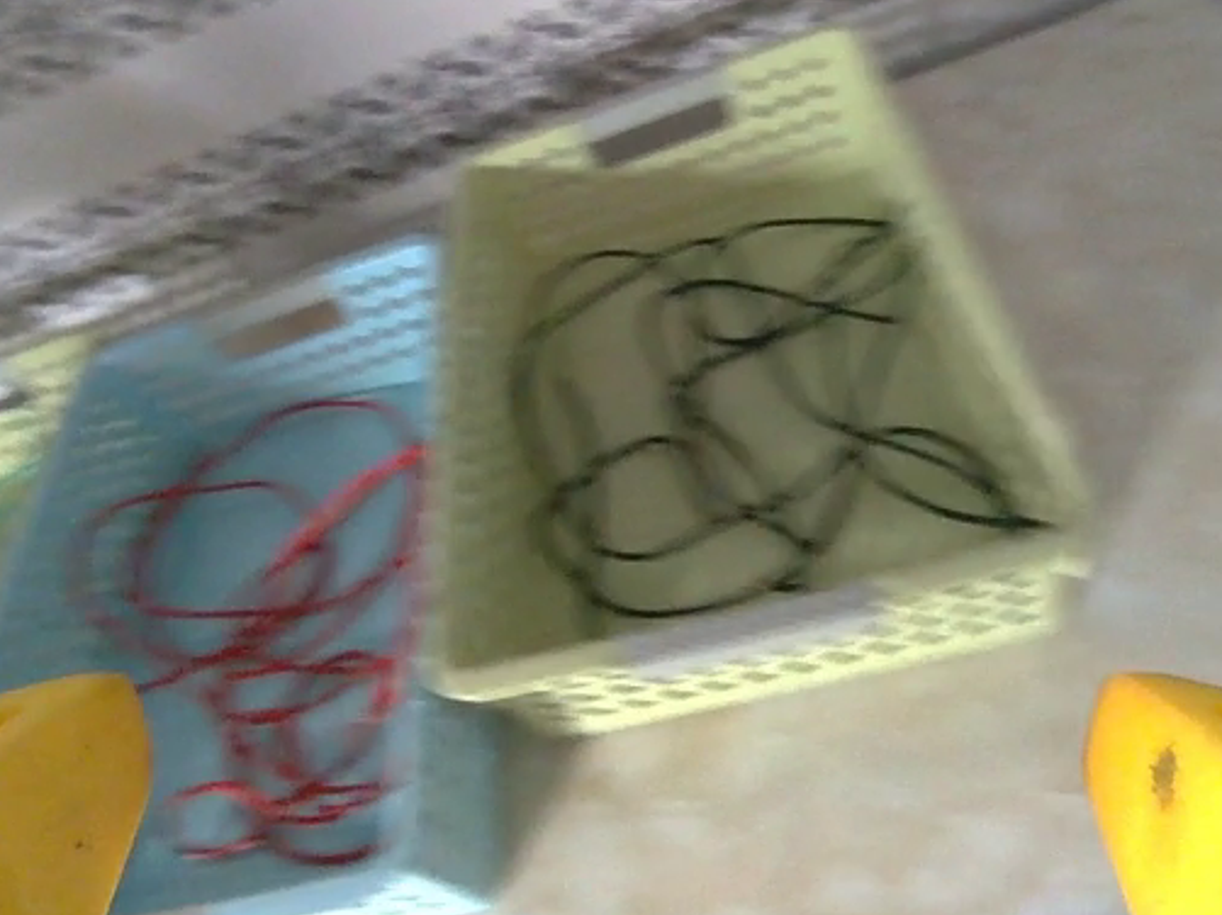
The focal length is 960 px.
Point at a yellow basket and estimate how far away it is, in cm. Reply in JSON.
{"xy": [792, 132], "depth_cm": 48.6}
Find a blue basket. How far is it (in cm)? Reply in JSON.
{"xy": [164, 395], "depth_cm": 51.9}
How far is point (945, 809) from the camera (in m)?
0.306
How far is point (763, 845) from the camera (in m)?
0.318
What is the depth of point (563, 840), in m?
0.343
